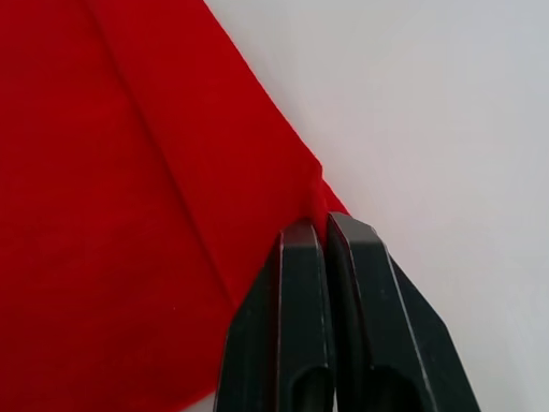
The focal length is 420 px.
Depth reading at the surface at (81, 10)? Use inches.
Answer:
6.1 inches.
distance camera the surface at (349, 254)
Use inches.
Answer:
2.8 inches.
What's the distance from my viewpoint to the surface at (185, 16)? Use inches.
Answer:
5.8 inches.
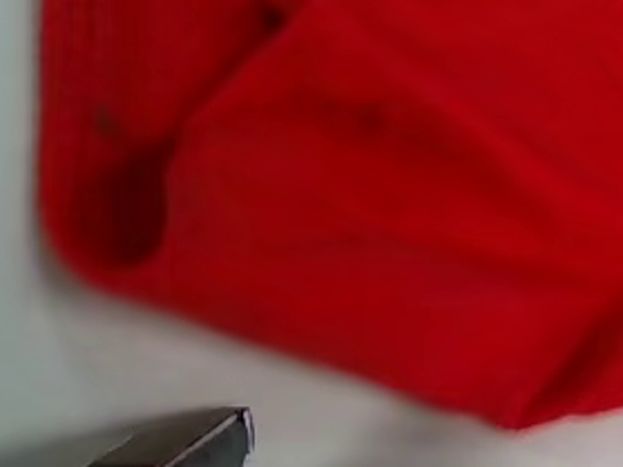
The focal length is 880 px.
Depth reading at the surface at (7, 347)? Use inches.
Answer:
3.8 inches.
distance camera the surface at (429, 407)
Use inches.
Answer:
4.7 inches.
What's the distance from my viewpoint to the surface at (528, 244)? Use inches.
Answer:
5.1 inches.
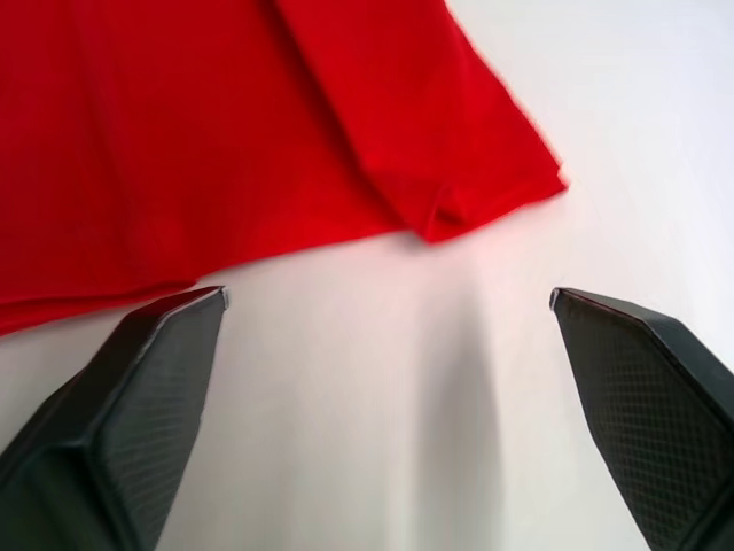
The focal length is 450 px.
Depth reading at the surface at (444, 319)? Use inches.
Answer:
4.8 inches.
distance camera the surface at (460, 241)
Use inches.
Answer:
5.3 inches.
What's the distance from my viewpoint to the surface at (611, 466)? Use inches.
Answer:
3.0 inches.
